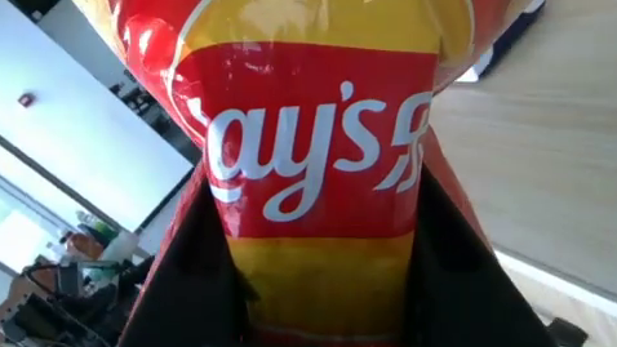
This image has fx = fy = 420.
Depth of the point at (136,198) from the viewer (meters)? 3.61 m
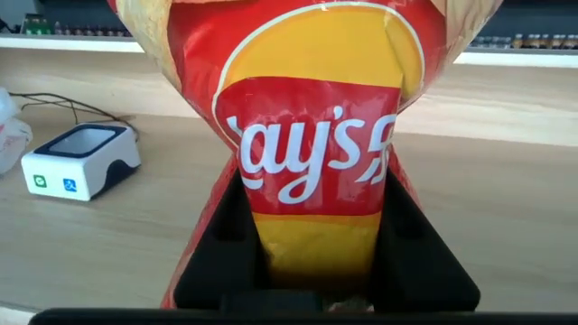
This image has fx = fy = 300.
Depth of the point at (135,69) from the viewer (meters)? 0.69 m
